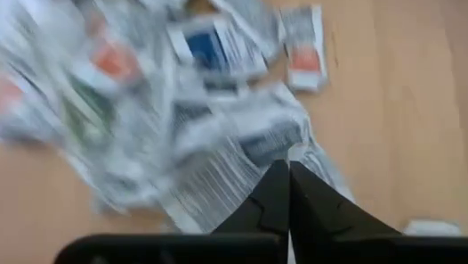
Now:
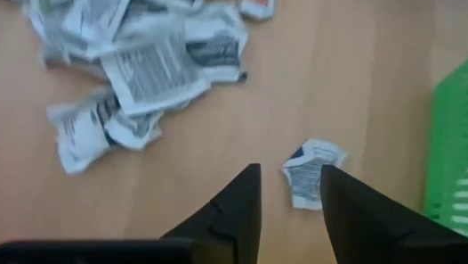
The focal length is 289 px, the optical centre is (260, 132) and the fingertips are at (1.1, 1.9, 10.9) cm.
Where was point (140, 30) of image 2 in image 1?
[190, 148]
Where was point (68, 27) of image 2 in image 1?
[114, 169]
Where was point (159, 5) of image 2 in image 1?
[202, 109]
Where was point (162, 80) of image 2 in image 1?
[229, 200]
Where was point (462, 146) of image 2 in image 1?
out of view
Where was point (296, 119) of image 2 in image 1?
[389, 197]
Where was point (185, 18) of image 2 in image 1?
[233, 113]
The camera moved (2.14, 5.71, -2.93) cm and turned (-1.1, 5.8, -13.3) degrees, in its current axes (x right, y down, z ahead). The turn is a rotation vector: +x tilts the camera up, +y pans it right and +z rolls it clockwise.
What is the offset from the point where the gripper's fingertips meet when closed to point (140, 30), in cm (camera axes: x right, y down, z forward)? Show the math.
Match in image 1: (190, 148)
Lens distortion: small
Without the rotation = (190, 148) rotated by (1.1, -5.8, 13.3) degrees = (157, 122)
Shift in y = 122 - 30 = 92 px
Pixels from centre = 122 - 132 = -10 px
Depth = (focal length * move down - pixels from centre * move ahead) / shift = (289 * 5.71 - (-10) * (-2.93)) / 92 = (1650.19 - 29.3) / 92 = 1620.89 / 92 = 17.6 cm
Right of the camera = (x - centre x) * depth / focal length = (140 - 260) * 17.6 / 289 = -7.3 cm
Down from the camera = (y - centre y) * depth / focal length = (30 - 132) * 17.6 / 289 = -6.2 cm
Offset = (right, down, depth) - fingertips = (-7.3, -6.2, 17.6) - (1.1, 1.9, 10.9) = (-8.4, -8.1, 6.7) cm
Would closing now pinch that exact spot? no
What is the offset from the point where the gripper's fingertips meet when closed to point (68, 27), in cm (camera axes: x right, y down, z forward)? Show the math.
Match in image 1: (114, 169)
Lens distortion: small
Without the rotation = (114, 169) rotated by (1.1, -5.8, 13.3) degrees = (71, 125)
Shift in y = 125 - 27 = 98 px
Pixels from centre = 125 - 132 = -7 px
Depth = (focal length * move down - pixels from centre * move ahead) / shift = (289 * 5.71 - (-7) * (-2.93)) / 98 = (1650.19 - 20.51) / 98 = 1629.68 / 98 = 16.6 cm
Right of the camera: about -11.2 cm
Down from the camera: about -6.1 cm
Offset = (right, down, depth) - fingertips = (-11.2, -6.1, 16.6) - (1.1, 1.9, 10.9) = (-12.3, -8.0, 5.7) cm
Would closing now pinch that exact spot? no
